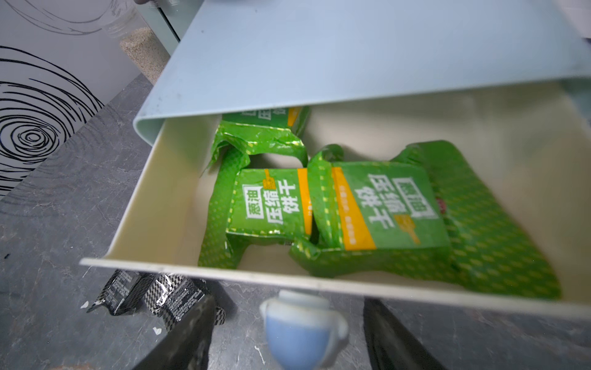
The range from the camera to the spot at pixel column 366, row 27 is 0.086 meters.
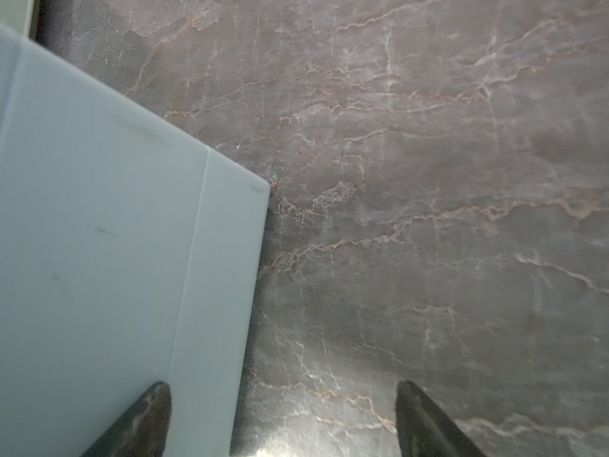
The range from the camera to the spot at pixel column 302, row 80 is 0.159 meters.
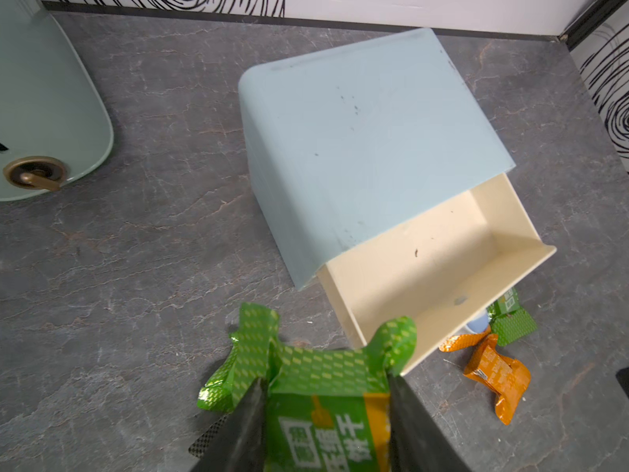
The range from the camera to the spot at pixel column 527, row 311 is 0.347 meters.
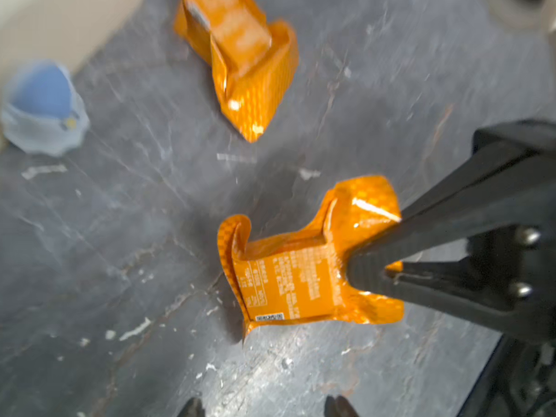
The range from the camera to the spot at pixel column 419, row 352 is 0.206 meters.
